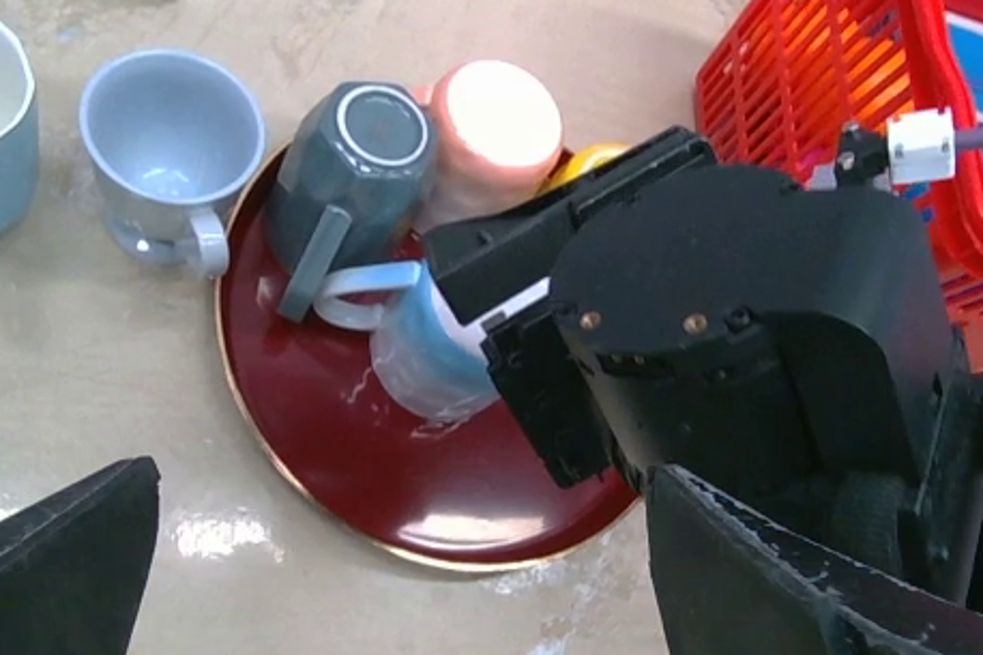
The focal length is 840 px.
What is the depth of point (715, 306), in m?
0.150
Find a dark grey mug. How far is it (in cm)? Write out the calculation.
Position in the image: (353, 181)
Opposite edges: (288, 316), (396, 87)
Span in the image = √((396 − 288)² + (316 − 87)²) = 253 px
Physical span ≈ 13.2 cm
Depth = focal length × physical span ÷ span in the image = 840 × 13.2 ÷ 253 = 43.8 cm
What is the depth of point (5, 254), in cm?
44.4
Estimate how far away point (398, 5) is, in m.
0.601
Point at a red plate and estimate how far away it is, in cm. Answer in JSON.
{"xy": [458, 497], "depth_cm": 48.5}
